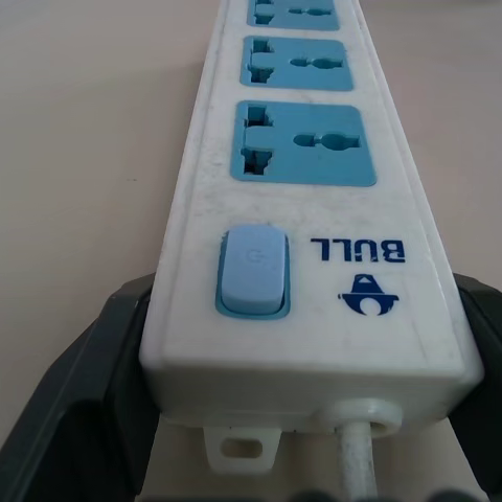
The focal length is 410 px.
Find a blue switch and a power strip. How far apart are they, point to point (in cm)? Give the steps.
Blue switch: at (254, 264), depth ≈ 7.2 cm
Power strip: at (305, 311), depth ≈ 6.9 cm
Offset across the image ≈ 1.2 cm
Depth offset = 7.2 - 6.9 = 0.3 cm
Distance = √(offset across the image² + depth offset²) = √(1.2² + 0.3²) = 1.2 cm
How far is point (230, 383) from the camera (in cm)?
6.6
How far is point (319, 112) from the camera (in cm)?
10.8
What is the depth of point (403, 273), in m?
0.07
